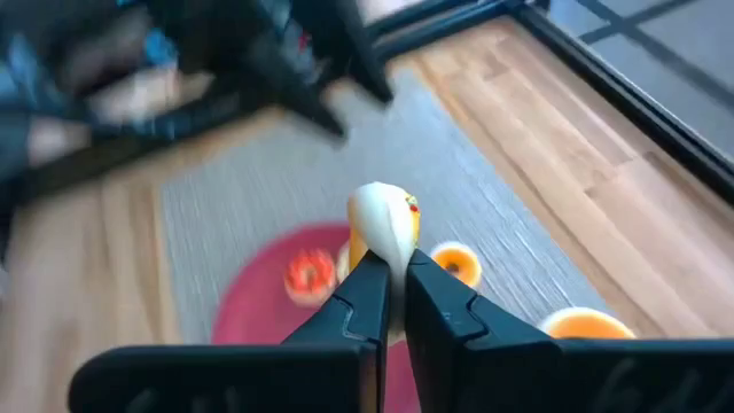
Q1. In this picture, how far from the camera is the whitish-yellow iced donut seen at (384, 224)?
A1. 10.2 centimeters from the camera.

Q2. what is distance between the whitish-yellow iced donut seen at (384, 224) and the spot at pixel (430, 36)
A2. roughly 48.7 centimeters

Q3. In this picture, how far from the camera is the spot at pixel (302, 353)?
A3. The spot at pixel (302, 353) sits about 3.4 centimeters away.

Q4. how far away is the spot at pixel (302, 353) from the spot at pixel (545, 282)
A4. Straight line: 34.4 centimeters.

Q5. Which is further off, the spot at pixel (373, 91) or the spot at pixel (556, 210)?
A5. That's the spot at pixel (556, 210).

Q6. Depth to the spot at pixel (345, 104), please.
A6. 49.1 centimeters from the camera.

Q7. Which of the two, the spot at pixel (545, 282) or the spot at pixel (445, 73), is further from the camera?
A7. The spot at pixel (445, 73) is the farther one.

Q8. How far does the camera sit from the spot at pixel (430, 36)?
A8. Looks like 51.7 centimeters.

